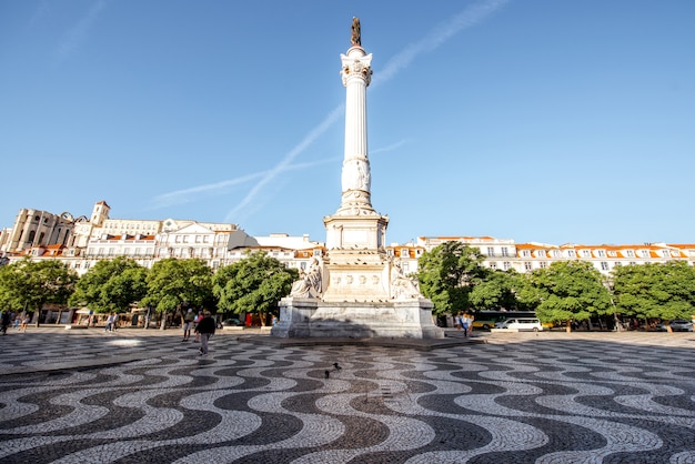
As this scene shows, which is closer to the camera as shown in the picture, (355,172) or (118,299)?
(355,172)

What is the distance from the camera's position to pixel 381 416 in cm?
421

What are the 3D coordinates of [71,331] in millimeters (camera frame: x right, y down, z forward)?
(-21687, 7811, 28078)

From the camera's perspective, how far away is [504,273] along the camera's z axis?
40.6 metres

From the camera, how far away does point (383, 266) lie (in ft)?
57.1

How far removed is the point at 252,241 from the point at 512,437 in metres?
64.5

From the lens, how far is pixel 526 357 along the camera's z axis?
10867 mm

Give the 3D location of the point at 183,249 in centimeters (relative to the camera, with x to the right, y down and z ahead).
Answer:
(-2577, 271, 5622)

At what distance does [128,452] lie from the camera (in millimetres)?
3041

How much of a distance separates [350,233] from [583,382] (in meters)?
13.0

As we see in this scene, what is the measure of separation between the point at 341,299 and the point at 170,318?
1670 inches

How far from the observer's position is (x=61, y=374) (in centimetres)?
690

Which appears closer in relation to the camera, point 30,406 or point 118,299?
point 30,406

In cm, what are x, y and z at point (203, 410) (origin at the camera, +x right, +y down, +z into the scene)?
(-179, 222, 445)

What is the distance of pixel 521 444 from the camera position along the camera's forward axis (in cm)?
337

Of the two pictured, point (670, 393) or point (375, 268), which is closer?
point (670, 393)

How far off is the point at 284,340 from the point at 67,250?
6587 cm

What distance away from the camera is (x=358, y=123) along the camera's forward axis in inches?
845

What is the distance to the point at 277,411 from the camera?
4.47m

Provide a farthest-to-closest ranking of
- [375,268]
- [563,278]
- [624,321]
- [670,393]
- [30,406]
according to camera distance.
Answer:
[624,321]
[563,278]
[375,268]
[670,393]
[30,406]

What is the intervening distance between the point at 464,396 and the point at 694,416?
2648 millimetres

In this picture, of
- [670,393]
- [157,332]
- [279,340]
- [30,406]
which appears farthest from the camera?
[157,332]

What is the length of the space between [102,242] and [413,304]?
201 ft
